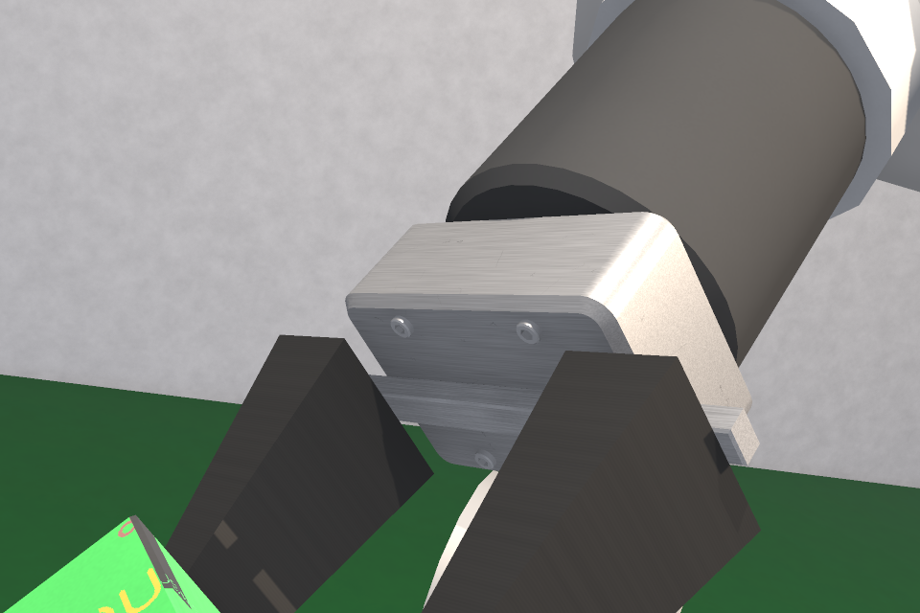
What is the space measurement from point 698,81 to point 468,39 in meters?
3.01

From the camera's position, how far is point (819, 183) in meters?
0.24

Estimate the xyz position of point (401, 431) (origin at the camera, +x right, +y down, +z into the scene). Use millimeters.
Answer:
(-13, 27, 243)

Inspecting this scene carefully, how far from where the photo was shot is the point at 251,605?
0.709 ft

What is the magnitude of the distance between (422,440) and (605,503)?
331.1cm

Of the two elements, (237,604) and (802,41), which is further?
(802,41)

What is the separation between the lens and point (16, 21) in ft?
9.31

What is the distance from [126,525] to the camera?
0.17m

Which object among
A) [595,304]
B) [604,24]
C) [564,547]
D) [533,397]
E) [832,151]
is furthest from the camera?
[604,24]

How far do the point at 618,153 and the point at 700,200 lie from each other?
1.8 centimetres

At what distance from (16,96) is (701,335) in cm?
299.3

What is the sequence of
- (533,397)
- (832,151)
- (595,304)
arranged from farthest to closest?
(832,151), (533,397), (595,304)

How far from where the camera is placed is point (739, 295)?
0.718 ft

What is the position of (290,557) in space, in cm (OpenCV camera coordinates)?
(-3.4, 5.0, 22.3)

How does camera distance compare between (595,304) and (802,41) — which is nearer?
(595,304)

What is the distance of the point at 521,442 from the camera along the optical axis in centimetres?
18.1

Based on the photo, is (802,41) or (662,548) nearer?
(662,548)

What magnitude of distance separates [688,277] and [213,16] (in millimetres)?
2939

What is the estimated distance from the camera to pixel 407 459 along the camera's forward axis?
0.803 feet

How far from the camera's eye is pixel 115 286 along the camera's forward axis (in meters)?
3.14

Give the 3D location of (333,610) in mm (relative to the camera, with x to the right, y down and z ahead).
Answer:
(-279, 669, 2466)

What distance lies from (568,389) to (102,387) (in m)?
3.23

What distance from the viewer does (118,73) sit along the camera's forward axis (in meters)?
2.94
